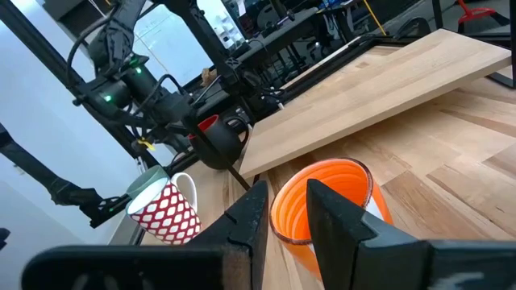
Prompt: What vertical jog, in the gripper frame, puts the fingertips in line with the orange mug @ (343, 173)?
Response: Down 1.9 inches.

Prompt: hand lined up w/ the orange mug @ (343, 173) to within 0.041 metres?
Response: Nope.

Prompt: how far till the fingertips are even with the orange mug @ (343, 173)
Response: 4.3 inches.

